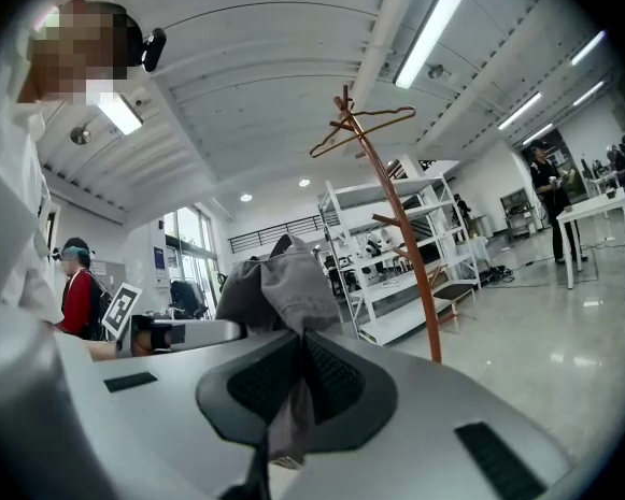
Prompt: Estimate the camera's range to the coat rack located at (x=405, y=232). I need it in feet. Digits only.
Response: 1.5

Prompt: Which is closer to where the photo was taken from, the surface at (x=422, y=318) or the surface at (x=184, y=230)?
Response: surface at (x=422, y=318)

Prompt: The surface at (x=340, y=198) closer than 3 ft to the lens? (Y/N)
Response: N.

